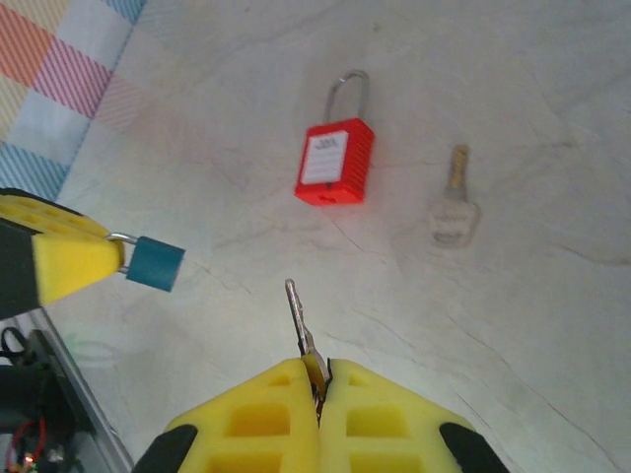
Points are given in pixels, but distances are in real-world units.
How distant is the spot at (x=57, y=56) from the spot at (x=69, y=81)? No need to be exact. 36 millimetres.
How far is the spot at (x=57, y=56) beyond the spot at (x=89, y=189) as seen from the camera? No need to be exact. 82 millimetres.
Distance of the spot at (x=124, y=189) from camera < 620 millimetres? Yes.
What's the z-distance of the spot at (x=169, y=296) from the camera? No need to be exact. 317 millimetres.
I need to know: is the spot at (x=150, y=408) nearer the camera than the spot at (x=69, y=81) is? Yes.
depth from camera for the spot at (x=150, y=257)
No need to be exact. 201 millimetres.
